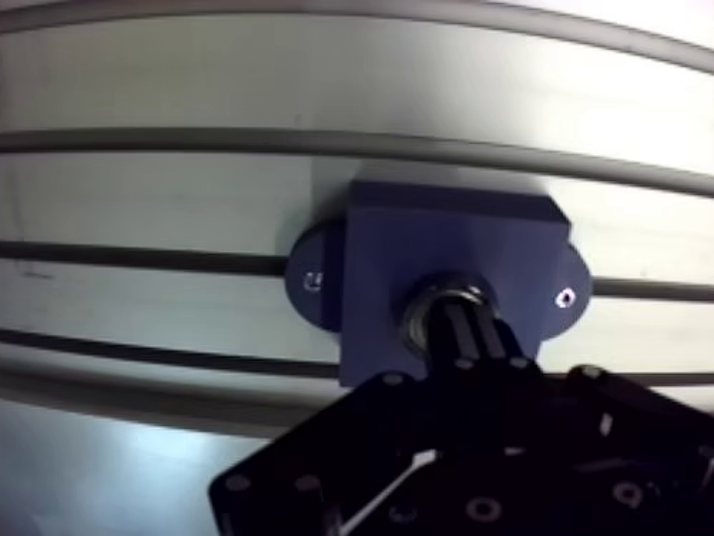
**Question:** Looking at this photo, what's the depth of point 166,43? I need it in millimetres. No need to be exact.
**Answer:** It's about 170 mm away.

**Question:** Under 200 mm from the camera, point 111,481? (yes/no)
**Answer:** no

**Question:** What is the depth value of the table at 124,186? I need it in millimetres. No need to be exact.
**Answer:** That's 196 mm.

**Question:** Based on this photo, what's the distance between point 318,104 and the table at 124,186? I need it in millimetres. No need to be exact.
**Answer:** Looks like 82 mm.

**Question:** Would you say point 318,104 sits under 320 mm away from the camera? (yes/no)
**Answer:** yes

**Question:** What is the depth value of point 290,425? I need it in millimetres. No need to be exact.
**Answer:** Around 242 mm.

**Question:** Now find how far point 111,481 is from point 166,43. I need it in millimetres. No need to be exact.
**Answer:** I get 226 mm.

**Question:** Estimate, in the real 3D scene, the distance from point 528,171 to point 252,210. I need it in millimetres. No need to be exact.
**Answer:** roughly 102 mm

